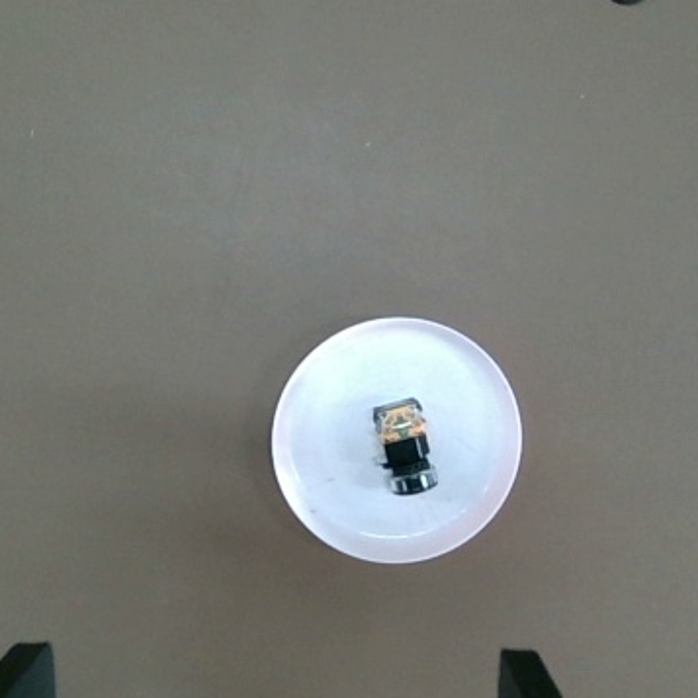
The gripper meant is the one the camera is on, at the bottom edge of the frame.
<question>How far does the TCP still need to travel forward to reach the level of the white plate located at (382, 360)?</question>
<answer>40.4 cm</answer>
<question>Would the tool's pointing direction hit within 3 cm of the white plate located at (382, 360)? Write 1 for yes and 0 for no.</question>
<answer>0</answer>
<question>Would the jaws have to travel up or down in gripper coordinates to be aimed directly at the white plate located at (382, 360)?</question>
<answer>up</answer>
